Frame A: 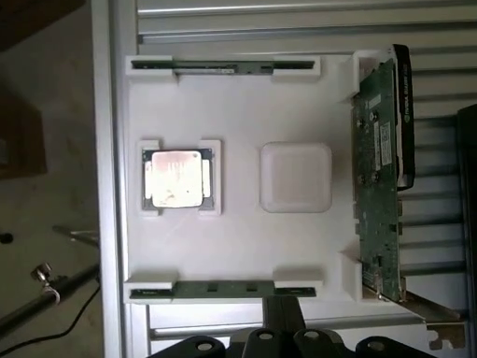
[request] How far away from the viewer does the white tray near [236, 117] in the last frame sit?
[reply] In camera coordinates, the white tray near [236, 117] in the last frame has a depth of 0.291 metres.
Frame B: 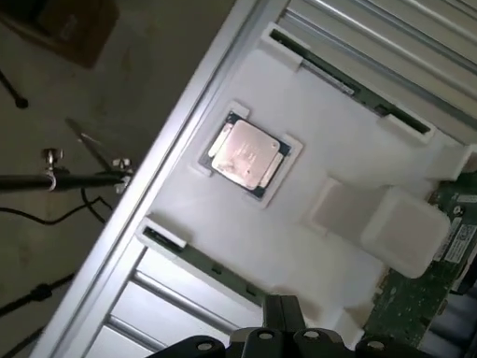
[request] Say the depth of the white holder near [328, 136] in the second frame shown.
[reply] The camera sees the white holder near [328, 136] in the second frame shown at a depth of 0.282 metres.
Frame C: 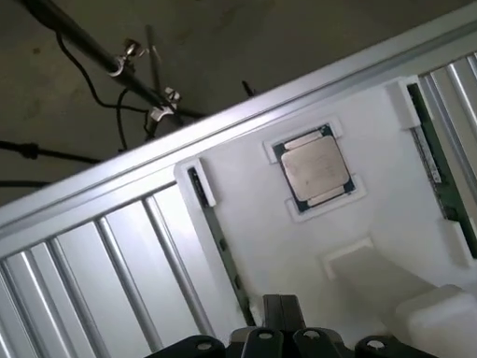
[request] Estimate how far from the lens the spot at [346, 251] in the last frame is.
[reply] The z-distance from the camera to the spot at [346, 251] in the last frame is 0.272 metres.
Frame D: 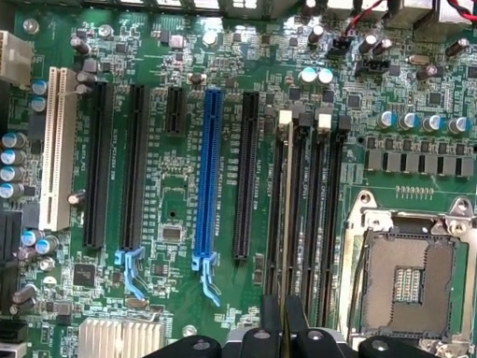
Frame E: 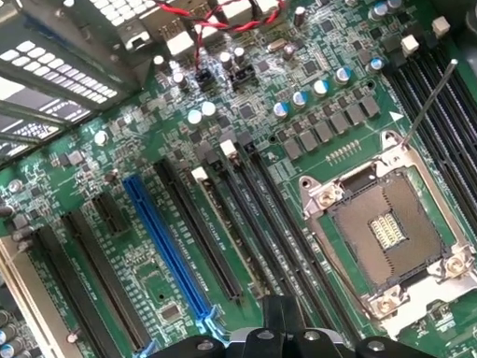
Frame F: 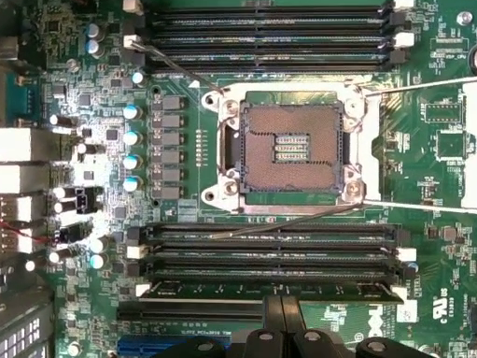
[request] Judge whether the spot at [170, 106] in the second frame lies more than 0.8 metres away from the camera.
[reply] yes
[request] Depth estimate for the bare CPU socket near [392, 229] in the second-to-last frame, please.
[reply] The distance between the lens and the bare CPU socket near [392, 229] in the second-to-last frame is 0.214 metres.
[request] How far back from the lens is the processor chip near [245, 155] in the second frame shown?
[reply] The processor chip near [245, 155] in the second frame shown sits 0.270 metres from the camera.
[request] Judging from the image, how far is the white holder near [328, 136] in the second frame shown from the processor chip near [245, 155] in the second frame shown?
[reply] The actual distance between the white holder near [328, 136] in the second frame shown and the processor chip near [245, 155] in the second frame shown is close to 0.068 metres.
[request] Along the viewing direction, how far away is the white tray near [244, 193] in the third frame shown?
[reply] In camera coordinates, the white tray near [244, 193] in the third frame shown has a depth of 0.277 metres.
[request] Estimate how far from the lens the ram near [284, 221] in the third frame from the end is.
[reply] Looking through the camera, the ram near [284, 221] in the third frame from the end is about 0.203 metres away.
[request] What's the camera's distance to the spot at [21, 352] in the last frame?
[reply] By my estimate, the spot at [21, 352] in the last frame is 0.202 metres from the camera.
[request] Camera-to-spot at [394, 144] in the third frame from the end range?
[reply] Measured from the camera, the spot at [394, 144] in the third frame from the end is 0.204 metres away.
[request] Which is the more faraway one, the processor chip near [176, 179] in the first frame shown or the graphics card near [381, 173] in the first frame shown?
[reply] Of the processor chip near [176, 179] in the first frame shown and the graphics card near [381, 173] in the first frame shown, the more remote from the camera is the processor chip.
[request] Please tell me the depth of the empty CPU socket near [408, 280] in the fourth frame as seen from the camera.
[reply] From the lens, the empty CPU socket near [408, 280] in the fourth frame is about 0.205 metres away.
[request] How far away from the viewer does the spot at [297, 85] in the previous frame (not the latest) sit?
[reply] From the lens, the spot at [297, 85] in the previous frame (not the latest) is about 0.216 metres away.
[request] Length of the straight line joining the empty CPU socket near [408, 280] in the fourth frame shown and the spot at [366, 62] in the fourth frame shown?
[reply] The vector from the empty CPU socket near [408, 280] in the fourth frame shown to the spot at [366, 62] in the fourth frame shown has a length of 0.124 metres.
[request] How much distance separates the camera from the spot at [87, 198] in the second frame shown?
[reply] The estimated depth of the spot at [87, 198] in the second frame shown from the camera is 1.135 metres.
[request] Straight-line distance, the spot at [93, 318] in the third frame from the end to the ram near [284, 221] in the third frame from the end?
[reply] The 3D distance between the spot at [93, 318] in the third frame from the end and the ram near [284, 221] in the third frame from the end comes to 0.120 metres.
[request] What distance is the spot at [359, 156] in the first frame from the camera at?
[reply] The camera is separated from the spot at [359, 156] in the first frame by 0.269 metres.
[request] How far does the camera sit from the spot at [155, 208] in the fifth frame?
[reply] The spot at [155, 208] in the fifth frame is at a depth of 0.217 metres.
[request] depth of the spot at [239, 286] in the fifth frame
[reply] Seen from the camera, the spot at [239, 286] in the fifth frame lies at a depth of 0.217 metres.
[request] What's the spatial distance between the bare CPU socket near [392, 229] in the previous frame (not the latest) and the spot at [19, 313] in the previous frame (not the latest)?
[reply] A string stretched from the bare CPU socket near [392, 229] in the previous frame (not the latest) to the spot at [19, 313] in the previous frame (not the latest) would measure 0.227 metres.
